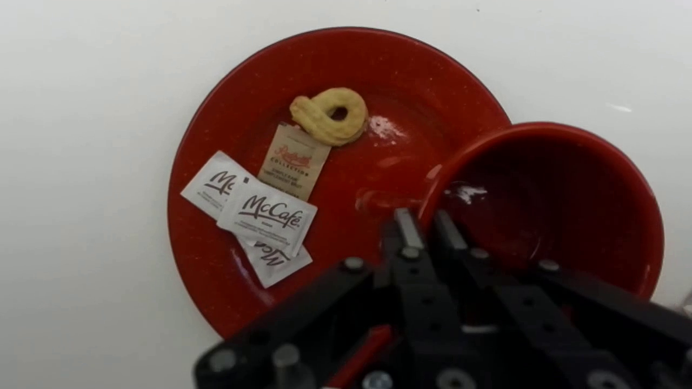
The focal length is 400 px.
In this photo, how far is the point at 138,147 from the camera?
0.293m

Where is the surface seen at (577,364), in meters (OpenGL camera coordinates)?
(0.044, -0.032, -0.075)

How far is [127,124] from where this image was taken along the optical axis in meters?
0.291

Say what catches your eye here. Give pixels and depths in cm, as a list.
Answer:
- packets (265, 216): 28.4 cm
- red plate (346, 51): 27.7 cm

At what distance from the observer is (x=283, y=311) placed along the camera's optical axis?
99 mm

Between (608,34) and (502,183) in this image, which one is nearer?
(502,183)

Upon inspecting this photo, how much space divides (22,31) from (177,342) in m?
0.253

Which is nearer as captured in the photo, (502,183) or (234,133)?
(502,183)

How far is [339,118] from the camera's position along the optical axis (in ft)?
0.941

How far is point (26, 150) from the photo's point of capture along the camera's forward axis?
11.44 inches

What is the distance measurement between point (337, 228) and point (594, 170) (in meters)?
0.176

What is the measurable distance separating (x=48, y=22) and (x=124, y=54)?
5.6cm

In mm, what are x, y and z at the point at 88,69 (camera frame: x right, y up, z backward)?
(-185, 91, -286)

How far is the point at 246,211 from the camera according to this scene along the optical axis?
0.923 ft

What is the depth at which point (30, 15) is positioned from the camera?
0.922ft

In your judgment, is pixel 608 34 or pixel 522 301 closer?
pixel 522 301

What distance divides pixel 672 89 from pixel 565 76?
0.082m

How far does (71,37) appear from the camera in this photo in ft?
0.930
